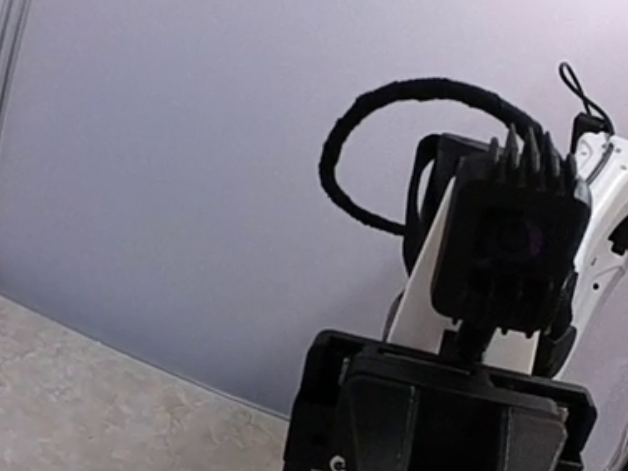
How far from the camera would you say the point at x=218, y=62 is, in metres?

Around 0.719 metres.

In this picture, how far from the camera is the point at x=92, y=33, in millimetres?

Maybe 744 millimetres.

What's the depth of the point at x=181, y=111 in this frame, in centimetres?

About 73.9 centimetres from the camera.

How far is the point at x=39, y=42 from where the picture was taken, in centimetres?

76.0 centimetres.

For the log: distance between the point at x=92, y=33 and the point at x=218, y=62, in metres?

Somewhere around 0.196 metres.

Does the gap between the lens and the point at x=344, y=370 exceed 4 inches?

yes

